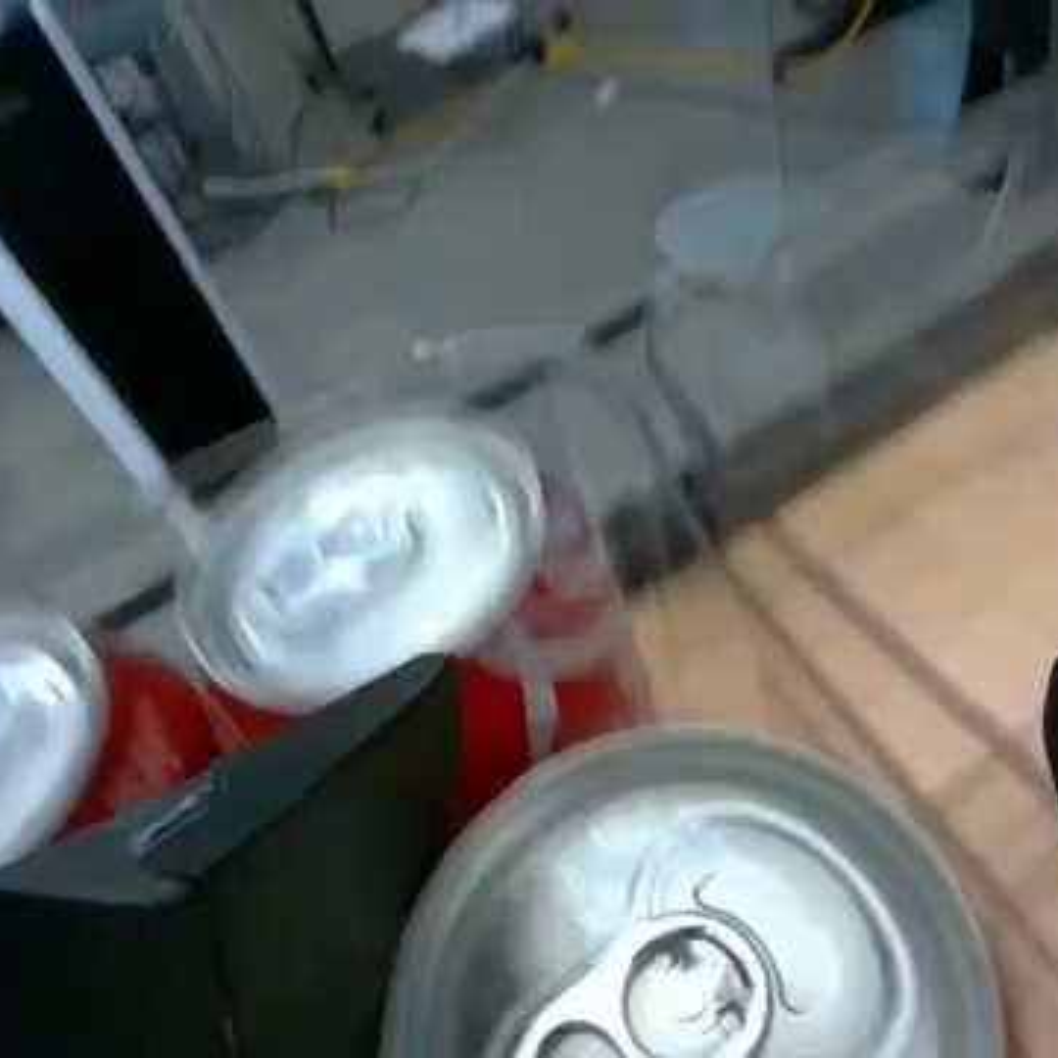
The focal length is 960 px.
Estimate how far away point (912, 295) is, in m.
0.263
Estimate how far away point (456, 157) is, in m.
2.597
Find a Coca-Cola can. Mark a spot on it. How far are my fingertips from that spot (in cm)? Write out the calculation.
Where the fingertips would meet: at (729, 704), depth ≈ 11.0 cm
Coca-Cola can: at (407, 548), depth ≈ 13.8 cm
Forward = object depth − fingertip depth = 13.8 − 11.0 = 2.8 cm
Right of the fingertips ≈ -4.4 cm
Down from the fingertips ≈ -1.8 cm
Straight-line distance = √(forward² + right² + down²) = √(2.8² + (-4.4)² + (-1.8)²) = 5.5 cm
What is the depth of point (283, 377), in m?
2.024
